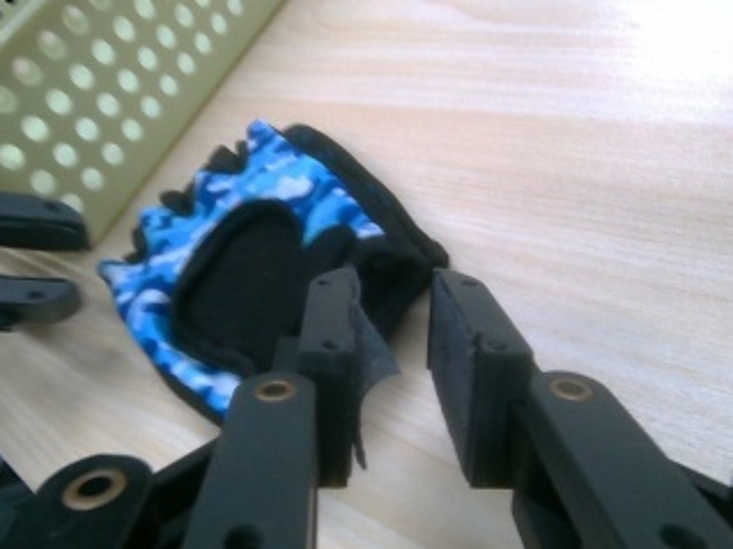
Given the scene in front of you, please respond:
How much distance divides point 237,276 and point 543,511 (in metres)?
0.109

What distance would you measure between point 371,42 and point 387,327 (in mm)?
168

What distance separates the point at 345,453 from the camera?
72mm

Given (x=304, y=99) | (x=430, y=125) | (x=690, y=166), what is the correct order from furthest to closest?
(x=304, y=99), (x=430, y=125), (x=690, y=166)

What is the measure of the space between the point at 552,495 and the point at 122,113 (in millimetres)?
232

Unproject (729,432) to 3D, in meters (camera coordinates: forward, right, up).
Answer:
(0.110, 0.078, -0.034)

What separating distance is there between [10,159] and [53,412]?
0.330 ft

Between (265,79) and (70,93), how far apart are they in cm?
9.2

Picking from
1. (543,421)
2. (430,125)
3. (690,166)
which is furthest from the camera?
(430,125)

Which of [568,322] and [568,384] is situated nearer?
[568,384]

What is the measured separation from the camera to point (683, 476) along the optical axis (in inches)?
2.08

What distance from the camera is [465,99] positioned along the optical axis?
19.2cm

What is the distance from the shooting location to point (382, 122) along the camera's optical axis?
0.667 ft

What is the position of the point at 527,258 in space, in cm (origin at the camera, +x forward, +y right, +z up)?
(14.8, 4.7, 0.5)

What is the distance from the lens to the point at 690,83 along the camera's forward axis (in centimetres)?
15.9

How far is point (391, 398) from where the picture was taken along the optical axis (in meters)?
0.140

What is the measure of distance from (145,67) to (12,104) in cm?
6.3

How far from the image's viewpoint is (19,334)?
222 mm

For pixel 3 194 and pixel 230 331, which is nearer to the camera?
pixel 230 331

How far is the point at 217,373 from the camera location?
0.115m

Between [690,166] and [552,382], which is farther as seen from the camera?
[690,166]

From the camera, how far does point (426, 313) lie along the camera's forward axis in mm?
148

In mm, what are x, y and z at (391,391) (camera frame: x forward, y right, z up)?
(141, 7, -33)
